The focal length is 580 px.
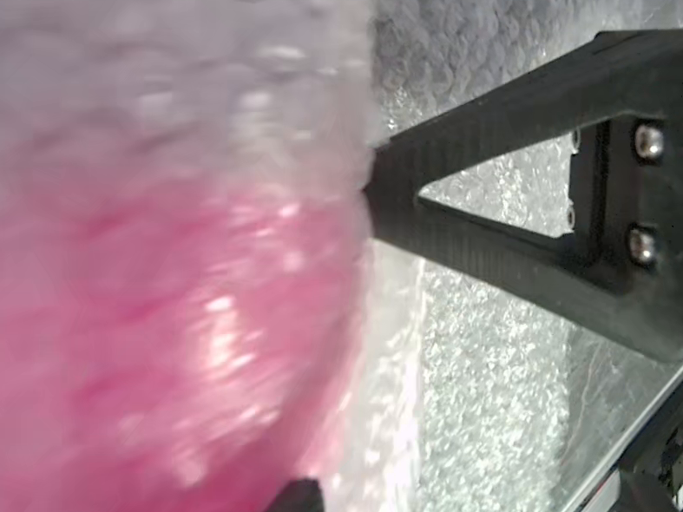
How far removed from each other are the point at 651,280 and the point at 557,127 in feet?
0.11

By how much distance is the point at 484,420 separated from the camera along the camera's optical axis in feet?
0.83

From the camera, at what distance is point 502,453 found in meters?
0.27

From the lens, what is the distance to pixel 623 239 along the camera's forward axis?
107mm

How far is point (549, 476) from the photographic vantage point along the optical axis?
0.30m

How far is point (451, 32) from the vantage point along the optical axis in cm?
18.5

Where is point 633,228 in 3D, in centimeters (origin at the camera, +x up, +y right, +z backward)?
(0.5, 5.6, -10.4)

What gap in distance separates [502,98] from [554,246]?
32mm

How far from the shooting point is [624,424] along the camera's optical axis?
0.33 meters

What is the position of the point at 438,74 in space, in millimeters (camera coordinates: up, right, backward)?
(57, 33, -187)

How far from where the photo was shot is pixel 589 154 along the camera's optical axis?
115 millimetres

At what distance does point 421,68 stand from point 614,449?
0.830 feet

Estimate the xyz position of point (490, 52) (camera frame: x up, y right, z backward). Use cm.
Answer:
(6.8, 5.3, -19.7)

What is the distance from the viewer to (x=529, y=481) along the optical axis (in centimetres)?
28.6

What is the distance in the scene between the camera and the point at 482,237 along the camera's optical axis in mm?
124
